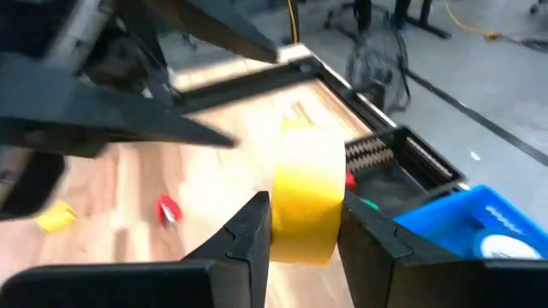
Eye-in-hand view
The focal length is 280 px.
- From the camera's view, compared with the blue bin seen at (468, 214), is the yellow tape roll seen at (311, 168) right or left?
- Left.
- Would a finger opening of 0.04 m be too small for the yellow tape roll?
- No.
- Is the blue bin seen at (468, 214) closer to the camera than the yellow tape roll? Answer closer if so, farther if not.
- Farther.
